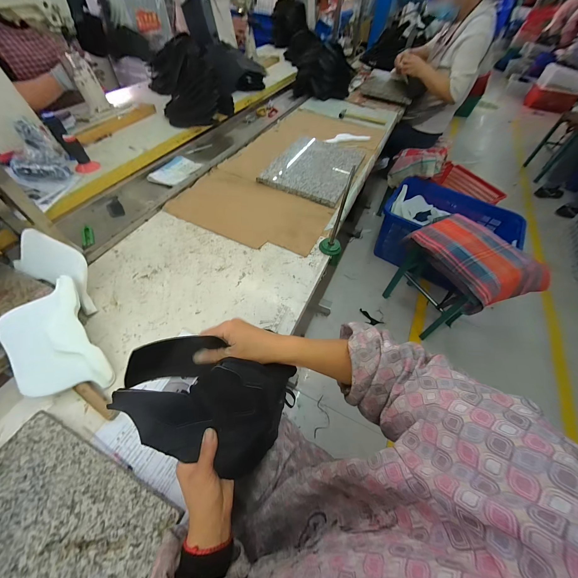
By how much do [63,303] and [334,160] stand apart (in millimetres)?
914

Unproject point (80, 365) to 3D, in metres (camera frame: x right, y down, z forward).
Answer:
(-0.376, 0.139, 0.442)

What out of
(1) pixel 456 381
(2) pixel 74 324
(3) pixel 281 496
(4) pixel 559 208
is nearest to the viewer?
(1) pixel 456 381

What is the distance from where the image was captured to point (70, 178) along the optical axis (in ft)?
2.331

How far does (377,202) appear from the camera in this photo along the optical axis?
181.2 centimetres

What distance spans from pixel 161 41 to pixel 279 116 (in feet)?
1.931

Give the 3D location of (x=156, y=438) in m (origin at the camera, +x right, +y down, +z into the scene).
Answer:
(-0.172, 0.195, 0.319)

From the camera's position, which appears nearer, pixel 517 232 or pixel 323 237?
pixel 323 237

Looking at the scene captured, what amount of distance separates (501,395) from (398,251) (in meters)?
1.361

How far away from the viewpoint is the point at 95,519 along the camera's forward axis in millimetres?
336

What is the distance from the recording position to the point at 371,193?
6.125ft

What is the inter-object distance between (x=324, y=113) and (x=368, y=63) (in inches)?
31.97

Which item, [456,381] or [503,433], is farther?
[456,381]

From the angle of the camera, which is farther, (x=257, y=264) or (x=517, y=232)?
(x=517, y=232)

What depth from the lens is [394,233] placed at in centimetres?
141.5

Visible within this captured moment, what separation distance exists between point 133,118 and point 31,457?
3.609 feet

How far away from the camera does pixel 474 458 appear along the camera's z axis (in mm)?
192

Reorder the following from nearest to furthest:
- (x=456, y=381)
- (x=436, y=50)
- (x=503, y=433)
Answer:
(x=503, y=433) → (x=456, y=381) → (x=436, y=50)

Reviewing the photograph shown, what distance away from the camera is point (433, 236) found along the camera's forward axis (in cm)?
103.8

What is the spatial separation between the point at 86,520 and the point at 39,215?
53.8 cm

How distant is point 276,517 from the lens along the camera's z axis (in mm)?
353

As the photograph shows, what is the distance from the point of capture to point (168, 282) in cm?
59.6

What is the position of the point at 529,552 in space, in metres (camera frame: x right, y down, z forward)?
(0.142, 0.156, 0.145)
